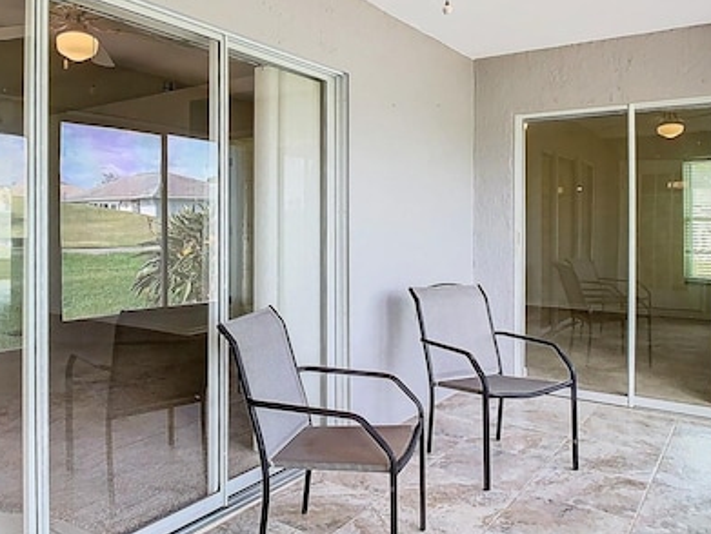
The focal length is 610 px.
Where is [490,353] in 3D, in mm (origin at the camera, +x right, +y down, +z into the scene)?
(808, 530, 3981)

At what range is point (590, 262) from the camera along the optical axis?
493 centimetres

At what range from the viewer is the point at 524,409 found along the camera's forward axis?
4.54 metres

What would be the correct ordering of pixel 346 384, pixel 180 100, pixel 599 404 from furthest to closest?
pixel 599 404 → pixel 346 384 → pixel 180 100

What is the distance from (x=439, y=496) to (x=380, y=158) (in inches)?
75.7

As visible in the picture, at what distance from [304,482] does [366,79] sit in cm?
226

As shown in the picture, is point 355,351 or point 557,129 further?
point 557,129

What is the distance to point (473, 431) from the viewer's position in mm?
4007

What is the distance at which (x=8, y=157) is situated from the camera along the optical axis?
10.6ft

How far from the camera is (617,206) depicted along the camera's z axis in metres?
4.76

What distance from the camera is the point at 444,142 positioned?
4.61 meters

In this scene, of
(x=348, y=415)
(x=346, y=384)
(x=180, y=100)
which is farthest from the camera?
(x=346, y=384)

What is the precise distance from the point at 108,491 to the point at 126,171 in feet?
5.35

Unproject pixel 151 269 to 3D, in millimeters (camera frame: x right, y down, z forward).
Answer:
(-1031, 14, 2987)

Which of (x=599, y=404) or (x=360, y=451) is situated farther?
(x=599, y=404)

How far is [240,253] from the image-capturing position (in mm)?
2906

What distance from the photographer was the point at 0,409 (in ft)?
10.8

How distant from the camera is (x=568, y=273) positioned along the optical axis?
5.02m

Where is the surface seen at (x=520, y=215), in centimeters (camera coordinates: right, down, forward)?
(126, -41, 502)

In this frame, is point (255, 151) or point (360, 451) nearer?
point (360, 451)

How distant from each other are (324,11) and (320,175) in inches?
34.2

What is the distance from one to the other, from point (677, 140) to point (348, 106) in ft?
8.15

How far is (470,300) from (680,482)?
139 centimetres
